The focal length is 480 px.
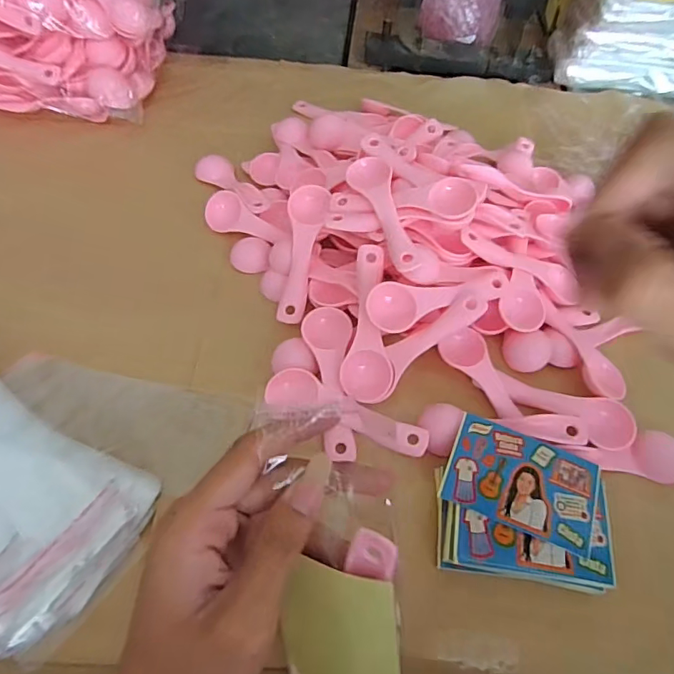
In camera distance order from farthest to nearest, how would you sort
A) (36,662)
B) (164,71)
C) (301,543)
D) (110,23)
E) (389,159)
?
(164,71), (110,23), (389,159), (36,662), (301,543)

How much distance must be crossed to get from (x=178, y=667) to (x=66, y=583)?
0.131 meters

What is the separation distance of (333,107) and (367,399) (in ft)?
1.248

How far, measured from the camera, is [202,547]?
0.194 metres

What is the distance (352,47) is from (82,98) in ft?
1.102

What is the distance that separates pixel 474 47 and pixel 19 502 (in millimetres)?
662

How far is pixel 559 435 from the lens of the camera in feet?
1.036

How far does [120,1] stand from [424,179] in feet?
1.141

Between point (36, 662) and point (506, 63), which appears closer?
point (36, 662)

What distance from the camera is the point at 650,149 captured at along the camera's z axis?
0.131 meters

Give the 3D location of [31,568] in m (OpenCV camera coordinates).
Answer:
(-0.161, 0.122, 0.279)

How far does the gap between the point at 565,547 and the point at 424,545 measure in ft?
0.266

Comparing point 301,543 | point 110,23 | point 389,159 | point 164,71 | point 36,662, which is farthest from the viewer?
point 164,71

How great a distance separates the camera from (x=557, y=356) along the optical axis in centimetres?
34.6

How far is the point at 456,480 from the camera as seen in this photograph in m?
0.295

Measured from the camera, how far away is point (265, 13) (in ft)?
2.200

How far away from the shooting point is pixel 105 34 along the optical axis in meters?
0.478

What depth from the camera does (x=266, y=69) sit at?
0.581 m

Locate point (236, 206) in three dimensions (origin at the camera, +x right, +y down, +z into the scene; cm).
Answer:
(-8.5, -11.4, 42.0)

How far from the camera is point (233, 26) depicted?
0.641 meters

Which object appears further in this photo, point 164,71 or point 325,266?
point 164,71

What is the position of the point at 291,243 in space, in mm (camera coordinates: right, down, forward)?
(-35, -75, 381)

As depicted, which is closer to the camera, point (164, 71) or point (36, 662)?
point (36, 662)
